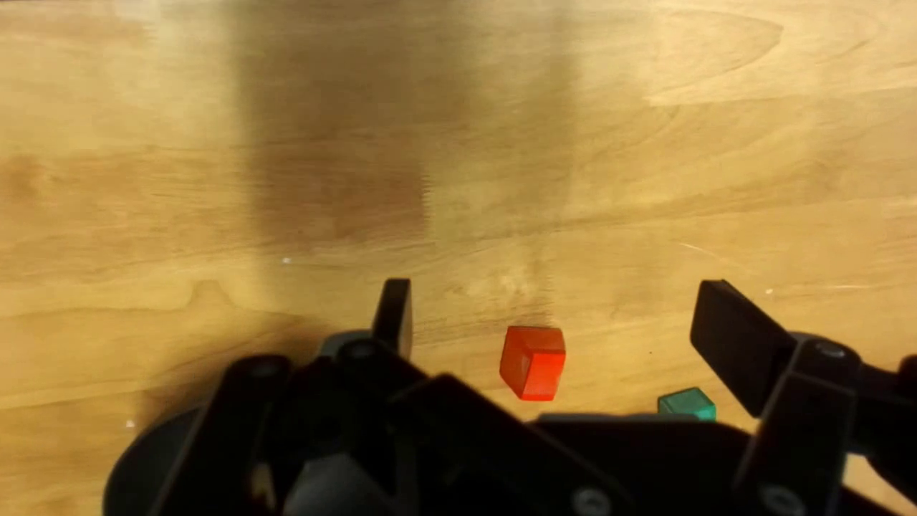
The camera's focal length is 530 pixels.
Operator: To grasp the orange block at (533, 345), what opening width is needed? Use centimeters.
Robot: 4.4 centimeters
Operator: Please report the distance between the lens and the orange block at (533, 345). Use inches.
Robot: 13.7 inches
